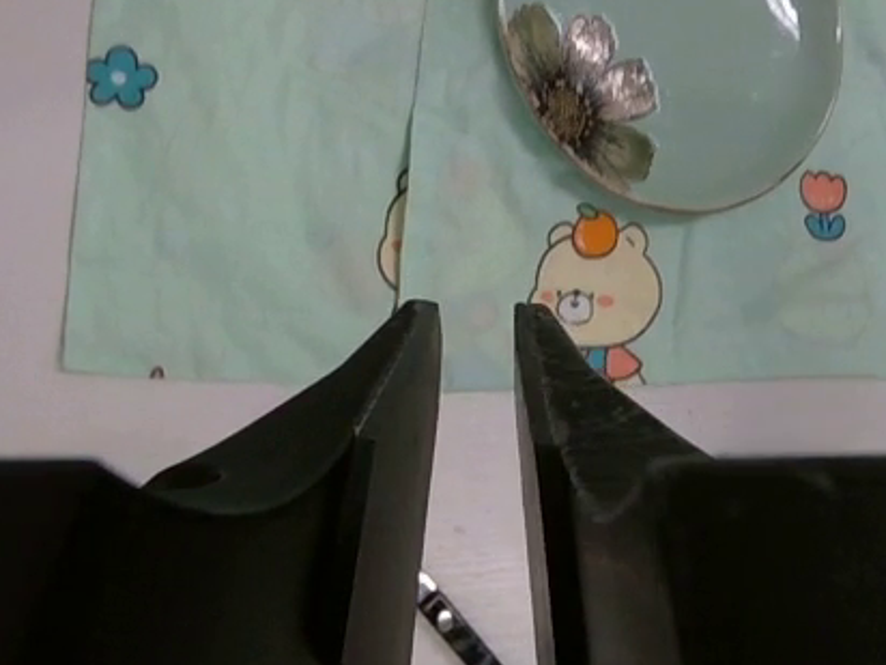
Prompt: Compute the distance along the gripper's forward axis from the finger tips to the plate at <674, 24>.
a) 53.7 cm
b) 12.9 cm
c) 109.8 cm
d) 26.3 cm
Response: d)

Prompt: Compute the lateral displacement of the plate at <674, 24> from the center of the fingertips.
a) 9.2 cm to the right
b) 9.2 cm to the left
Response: a)

